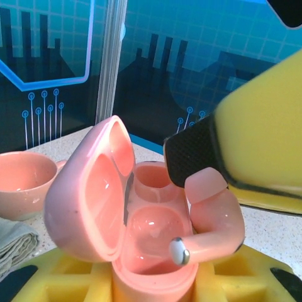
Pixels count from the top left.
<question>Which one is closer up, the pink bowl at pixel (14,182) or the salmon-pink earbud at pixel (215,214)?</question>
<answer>salmon-pink earbud</answer>
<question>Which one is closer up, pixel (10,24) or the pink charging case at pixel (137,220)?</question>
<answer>pink charging case at pixel (137,220)</answer>
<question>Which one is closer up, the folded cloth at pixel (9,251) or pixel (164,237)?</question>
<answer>pixel (164,237)</answer>
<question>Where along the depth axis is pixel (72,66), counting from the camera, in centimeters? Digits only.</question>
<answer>62.8</answer>
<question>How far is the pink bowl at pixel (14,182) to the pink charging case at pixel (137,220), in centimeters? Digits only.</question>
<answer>42.4</answer>
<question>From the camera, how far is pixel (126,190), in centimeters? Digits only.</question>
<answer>7.9</answer>
